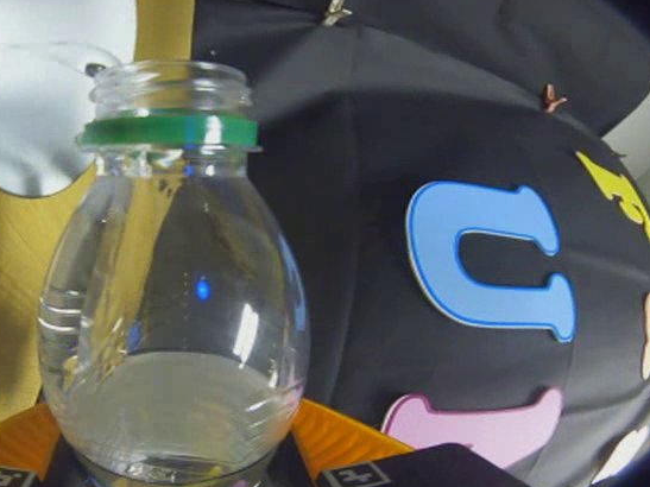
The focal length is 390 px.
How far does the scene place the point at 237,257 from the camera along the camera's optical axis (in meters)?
0.077

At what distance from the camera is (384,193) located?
1.879ft

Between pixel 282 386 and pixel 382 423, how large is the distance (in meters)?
0.430

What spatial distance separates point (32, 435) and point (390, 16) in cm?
73.0

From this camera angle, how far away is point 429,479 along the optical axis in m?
0.078

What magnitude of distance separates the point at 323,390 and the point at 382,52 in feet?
1.886

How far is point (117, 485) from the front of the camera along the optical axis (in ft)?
0.246

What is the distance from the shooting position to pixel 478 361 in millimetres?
512

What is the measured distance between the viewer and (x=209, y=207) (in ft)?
0.243

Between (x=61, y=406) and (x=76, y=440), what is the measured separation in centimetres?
1.3

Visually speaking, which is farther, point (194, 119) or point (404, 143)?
point (404, 143)

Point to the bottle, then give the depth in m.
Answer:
(172, 314), 0.070 m

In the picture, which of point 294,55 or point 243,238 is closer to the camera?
point 243,238

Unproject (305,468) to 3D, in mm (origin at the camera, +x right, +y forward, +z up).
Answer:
(1, 86, -67)

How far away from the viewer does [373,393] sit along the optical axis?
469 mm

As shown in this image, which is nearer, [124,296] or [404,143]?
[124,296]

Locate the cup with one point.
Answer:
(29,52)

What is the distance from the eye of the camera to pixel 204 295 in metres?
0.073

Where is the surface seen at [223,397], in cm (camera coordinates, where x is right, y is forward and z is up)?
(-2.0, 7.7, -4.0)
